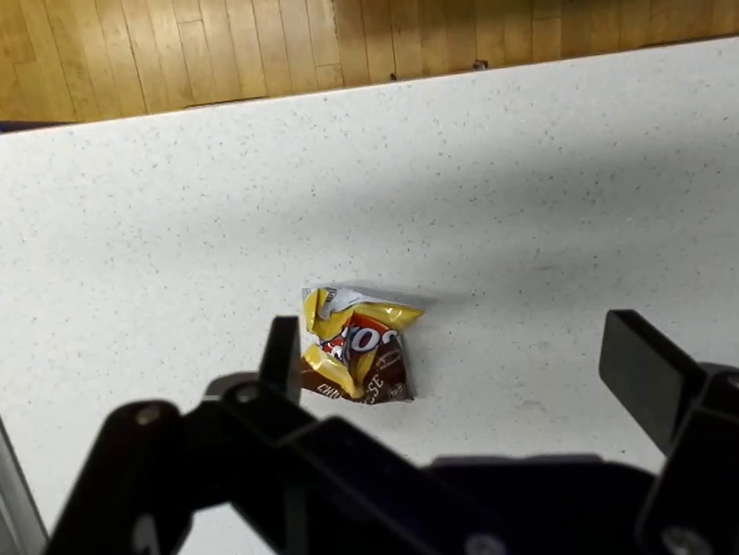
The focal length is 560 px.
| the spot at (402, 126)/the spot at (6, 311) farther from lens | The spot at (6, 311). |
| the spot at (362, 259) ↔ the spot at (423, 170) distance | 87 mm. |
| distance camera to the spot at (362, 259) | 464 mm. |
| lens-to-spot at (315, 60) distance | 1329 mm. |
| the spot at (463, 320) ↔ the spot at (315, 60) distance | 1033 mm. |
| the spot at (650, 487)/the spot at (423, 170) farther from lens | The spot at (423, 170). |
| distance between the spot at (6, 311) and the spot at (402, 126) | 389 mm. |
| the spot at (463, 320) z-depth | 478 mm. |
